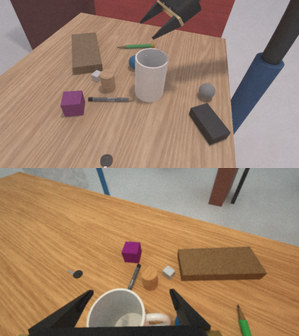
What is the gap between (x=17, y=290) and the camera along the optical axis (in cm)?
34.2

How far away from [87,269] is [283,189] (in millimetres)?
2569

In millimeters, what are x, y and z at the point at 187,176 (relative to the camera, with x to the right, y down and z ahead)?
(654, -1276, 2280)

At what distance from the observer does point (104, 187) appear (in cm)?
166.8

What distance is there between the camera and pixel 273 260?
345 millimetres

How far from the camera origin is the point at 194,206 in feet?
5.474

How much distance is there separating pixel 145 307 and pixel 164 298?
4.8 centimetres

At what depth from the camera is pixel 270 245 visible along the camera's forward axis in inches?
14.90

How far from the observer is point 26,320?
0.950ft

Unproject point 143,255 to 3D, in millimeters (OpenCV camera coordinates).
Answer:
(-17, 12, 388)

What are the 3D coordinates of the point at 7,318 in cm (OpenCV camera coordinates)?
(-31.9, 15.0, 29.6)

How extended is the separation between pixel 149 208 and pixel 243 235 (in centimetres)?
34.6

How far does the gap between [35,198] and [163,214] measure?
688 mm

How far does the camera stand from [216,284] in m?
0.314

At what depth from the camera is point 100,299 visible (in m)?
0.193

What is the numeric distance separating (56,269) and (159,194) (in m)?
1.841

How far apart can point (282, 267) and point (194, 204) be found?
5.029 ft

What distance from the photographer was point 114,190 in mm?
2131
